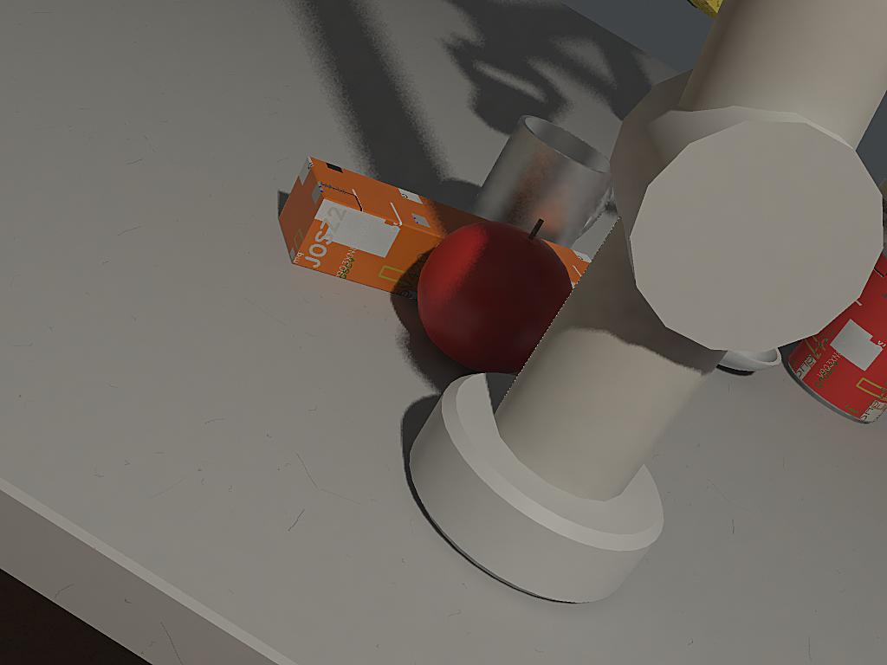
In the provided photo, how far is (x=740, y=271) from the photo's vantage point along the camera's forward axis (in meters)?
0.302

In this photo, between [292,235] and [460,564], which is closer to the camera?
[460,564]

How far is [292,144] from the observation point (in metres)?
0.615

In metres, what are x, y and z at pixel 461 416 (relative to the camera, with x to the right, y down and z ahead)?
(0.007, 0.031, 0.364)

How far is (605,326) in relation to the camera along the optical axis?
1.095 feet

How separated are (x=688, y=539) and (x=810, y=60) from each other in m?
0.234

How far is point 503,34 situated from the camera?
1344 mm

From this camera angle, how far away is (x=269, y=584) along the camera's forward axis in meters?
0.300

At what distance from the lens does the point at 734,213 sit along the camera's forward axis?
295 millimetres

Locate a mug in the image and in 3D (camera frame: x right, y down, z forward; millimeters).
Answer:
(546, 183), at (58, -85, 566)

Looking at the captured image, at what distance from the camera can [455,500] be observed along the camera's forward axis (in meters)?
0.352

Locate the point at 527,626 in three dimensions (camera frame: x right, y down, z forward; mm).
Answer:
(29, 101, 341)

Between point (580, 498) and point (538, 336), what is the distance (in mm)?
108

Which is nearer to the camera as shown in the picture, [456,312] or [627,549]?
[627,549]

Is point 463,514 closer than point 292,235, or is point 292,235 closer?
point 463,514

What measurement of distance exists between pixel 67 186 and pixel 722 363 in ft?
1.343

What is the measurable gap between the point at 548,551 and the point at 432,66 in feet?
2.366

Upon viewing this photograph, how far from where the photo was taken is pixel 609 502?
14.37 inches
